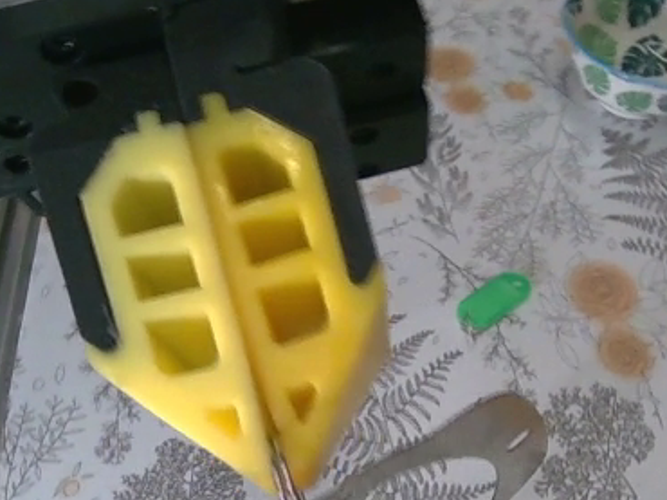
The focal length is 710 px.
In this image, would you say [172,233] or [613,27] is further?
[613,27]

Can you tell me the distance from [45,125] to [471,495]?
0.833 ft

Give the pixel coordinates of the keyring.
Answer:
(433, 481)

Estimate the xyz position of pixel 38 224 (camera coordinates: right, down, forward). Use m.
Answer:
(-0.177, -0.014, 0.443)

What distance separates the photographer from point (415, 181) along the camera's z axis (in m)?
0.447

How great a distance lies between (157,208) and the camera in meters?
0.124

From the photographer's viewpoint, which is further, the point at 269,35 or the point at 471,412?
the point at 471,412

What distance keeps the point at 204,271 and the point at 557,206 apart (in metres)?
0.353

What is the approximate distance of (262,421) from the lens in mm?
112

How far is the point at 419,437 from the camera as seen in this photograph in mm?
338

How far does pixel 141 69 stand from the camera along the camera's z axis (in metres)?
0.130

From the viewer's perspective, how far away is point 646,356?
359mm

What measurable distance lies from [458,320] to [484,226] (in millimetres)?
71

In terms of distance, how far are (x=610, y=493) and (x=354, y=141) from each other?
0.237m

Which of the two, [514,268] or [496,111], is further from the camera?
[496,111]

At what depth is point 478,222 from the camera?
16.65 inches

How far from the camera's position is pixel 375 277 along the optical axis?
117 millimetres

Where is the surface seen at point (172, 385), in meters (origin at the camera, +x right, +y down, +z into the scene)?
(-0.026, 0.022, 0.114)
